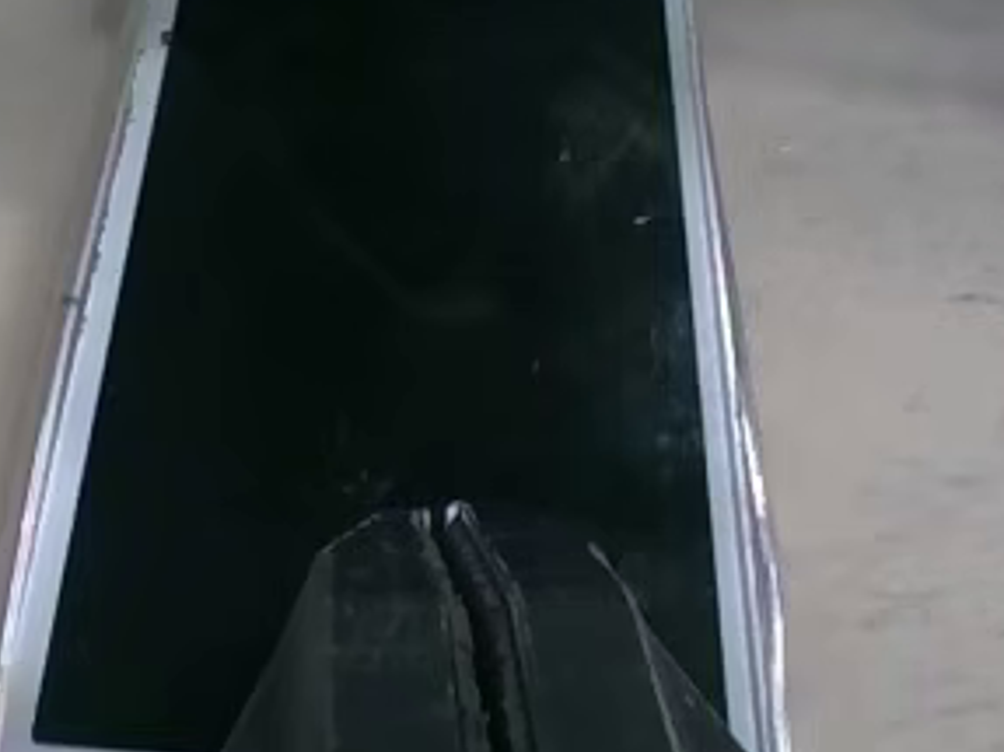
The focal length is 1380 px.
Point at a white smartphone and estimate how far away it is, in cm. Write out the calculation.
Location: (404, 260)
Endpoints: (30, 483), (740, 383)
Apparent size = √((740 - 30)² + (483 - 383)²) = 717 px
Physical size ≈ 6.4 cm
Depth = focal length · physical size / apparent size = 1380 · 6.4 / 717 = 12.3 cm
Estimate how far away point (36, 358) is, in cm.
13.0
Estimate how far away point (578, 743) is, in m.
0.07
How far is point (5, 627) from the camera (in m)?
0.11
